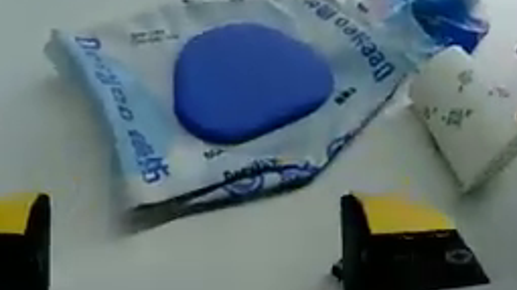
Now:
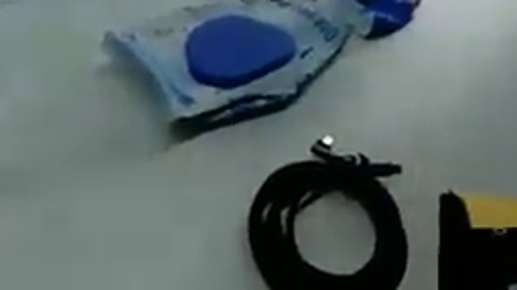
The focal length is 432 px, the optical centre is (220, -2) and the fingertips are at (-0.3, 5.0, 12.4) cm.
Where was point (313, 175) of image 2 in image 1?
out of view
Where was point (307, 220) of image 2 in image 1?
out of view
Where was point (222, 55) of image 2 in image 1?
[226, 91]
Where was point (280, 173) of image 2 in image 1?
out of view
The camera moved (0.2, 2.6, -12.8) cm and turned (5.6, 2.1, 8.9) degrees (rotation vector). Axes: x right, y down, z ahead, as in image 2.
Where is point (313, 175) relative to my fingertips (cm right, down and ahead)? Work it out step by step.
In image 1: out of view, so can't triangulate
Estimated depth ≈ 26.4 cm
Right of the camera ≈ 6.1 cm
Down from the camera ≈ 11.7 cm
Offset = (right, down, depth) - fingertips = (6.1, 11.7, 26.4) - (-0.3, 5.0, 12.4) = (6.4, 6.7, 14.0) cm
Would the fingertips close on that exact spot? no
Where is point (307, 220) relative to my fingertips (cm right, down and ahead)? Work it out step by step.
In image 1: out of view, so can't triangulate
Estimated depth ≈ 24.1 cm
Right of the camera ≈ 5.4 cm
Down from the camera ≈ 13.9 cm
Offset = (right, down, depth) - fingertips = (5.4, 13.9, 24.1) - (-0.3, 5.0, 12.4) = (5.7, 8.9, 11.7) cm
Would the fingertips close on that exact spot? no
